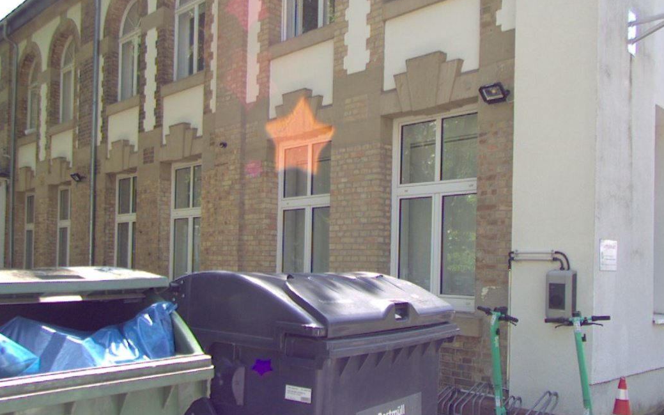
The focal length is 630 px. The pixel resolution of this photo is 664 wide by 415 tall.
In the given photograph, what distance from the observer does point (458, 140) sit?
8136 millimetres

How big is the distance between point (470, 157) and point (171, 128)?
5390 millimetres

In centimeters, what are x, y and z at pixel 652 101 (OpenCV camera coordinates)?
(331, -104, 722)

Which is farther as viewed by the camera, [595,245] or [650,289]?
[650,289]

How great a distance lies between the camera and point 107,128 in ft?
42.1

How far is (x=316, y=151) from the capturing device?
9.64 meters

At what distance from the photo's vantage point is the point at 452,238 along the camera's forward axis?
809 cm

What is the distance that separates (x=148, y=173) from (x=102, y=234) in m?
2.08

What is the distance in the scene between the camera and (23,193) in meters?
16.2

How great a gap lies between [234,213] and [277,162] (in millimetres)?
1007

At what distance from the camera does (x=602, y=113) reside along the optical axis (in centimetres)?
626

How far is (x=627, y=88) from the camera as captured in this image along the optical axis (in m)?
6.73

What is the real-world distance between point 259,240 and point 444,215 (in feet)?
9.79

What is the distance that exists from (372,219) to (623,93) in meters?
2.91

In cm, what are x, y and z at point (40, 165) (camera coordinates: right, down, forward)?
(-717, -102, 1502)

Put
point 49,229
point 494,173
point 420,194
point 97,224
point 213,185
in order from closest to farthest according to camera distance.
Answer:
point 494,173 → point 420,194 → point 213,185 → point 97,224 → point 49,229

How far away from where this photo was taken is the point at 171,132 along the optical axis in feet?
36.0

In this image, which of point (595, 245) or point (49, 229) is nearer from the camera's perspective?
point (595, 245)

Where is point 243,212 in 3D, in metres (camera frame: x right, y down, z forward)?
(-1.37, 0.07, 9.62)

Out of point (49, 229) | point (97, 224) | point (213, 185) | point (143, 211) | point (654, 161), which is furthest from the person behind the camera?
point (49, 229)

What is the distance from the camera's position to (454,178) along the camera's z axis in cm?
757

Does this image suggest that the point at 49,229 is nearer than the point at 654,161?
No

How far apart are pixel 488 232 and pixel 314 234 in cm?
282
